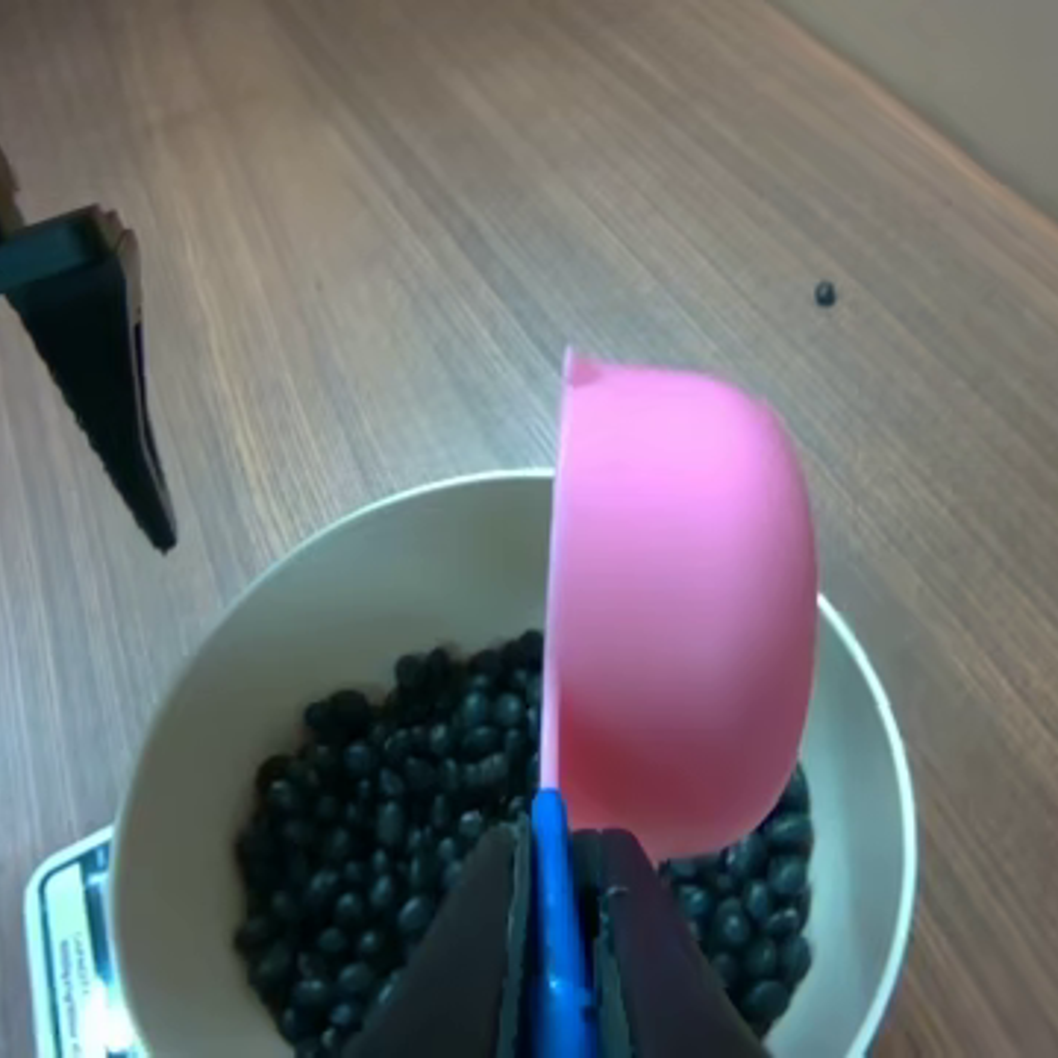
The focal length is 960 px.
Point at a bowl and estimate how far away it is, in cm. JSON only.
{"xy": [418, 574], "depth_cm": 26.0}
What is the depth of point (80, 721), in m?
0.338
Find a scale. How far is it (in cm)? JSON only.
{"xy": [80, 1012], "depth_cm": 26.4}
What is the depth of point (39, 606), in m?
0.370
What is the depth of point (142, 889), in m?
0.201
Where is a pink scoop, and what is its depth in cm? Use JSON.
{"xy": [680, 577], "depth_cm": 12.3}
